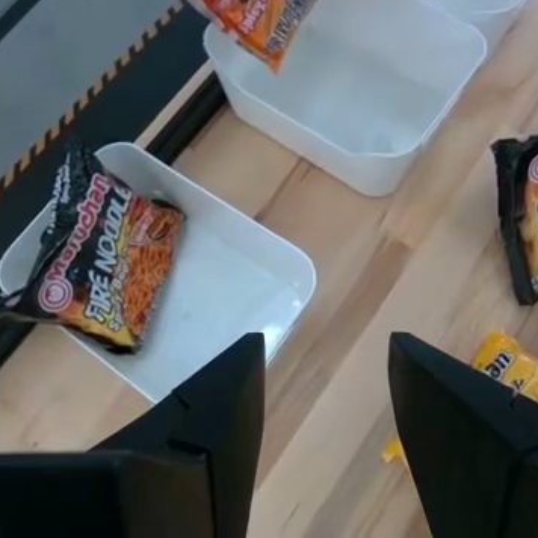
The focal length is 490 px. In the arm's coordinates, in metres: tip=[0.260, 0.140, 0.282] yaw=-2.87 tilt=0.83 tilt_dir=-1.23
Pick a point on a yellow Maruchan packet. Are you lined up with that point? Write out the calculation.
Yellow Maruchan packet: pixel (503, 358)
Spot straight below the gripper: (326, 471)
Offset right in the picture ≈ 0.130 m
Offset up in the picture ≈ 0.071 m
Picture right, in the arm's axes = (cos(yaw), sin(yaw)) = (cos(-2.87), sin(-2.87)) = (-0.963, -0.268)
Picture up, in the arm's axes = (-sin(yaw), cos(yaw)) = (0.268, -0.963)
Move = offset right × picture right + offset up × picture up = 0.130 × (-0.963, -0.268) + 0.071 × (0.268, -0.963) = (-0.106, -0.103) m
New position = tip + move = (0.260, 0.140) + (-0.106, -0.103) = (0.154, 0.037) m
Distance to move = √((-0.106)² + (-0.103)²) = 0.148 m
Lined up (within 0.02 m)? 0.148 ≥ 0.02, so no
